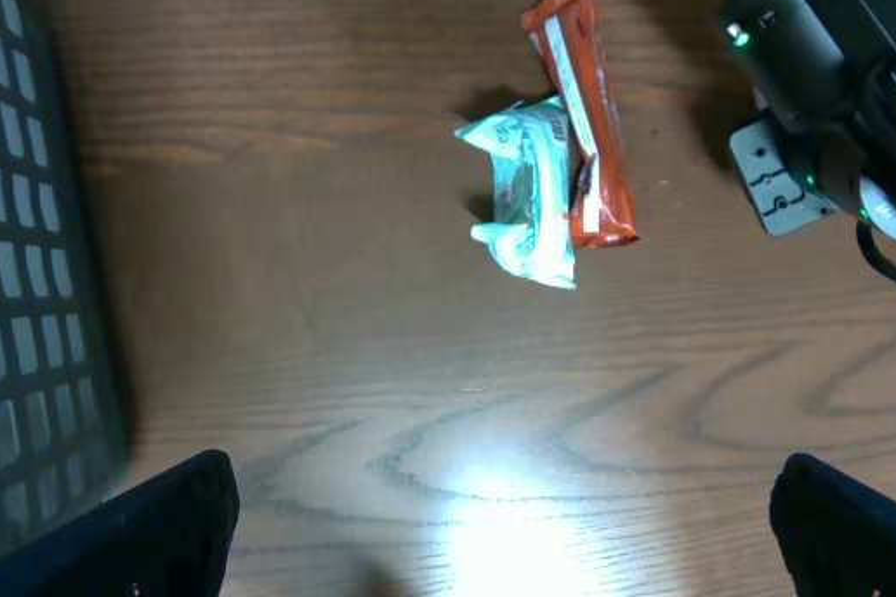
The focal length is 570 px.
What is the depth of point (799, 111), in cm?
22.2
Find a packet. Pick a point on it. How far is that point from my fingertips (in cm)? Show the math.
Where the fingertips would meet: at (495, 485), depth ≈ 9.5 cm
Packet: at (521, 136), depth ≈ 33.7 cm
Forward = object depth - fingertip depth = 33.7 - 9.5 = 24.2 cm
Right of the fingertips ≈ 1.3 cm
Down from the fingertips ≈ -12.3 cm
Total distance = sqrt(forward^2 + right^2 + down^2) = sqrt(24.2^2 + 1.3^2 + (-12.3)^2) = 27.2 cm
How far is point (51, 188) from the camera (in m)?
0.318
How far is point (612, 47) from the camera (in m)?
0.388
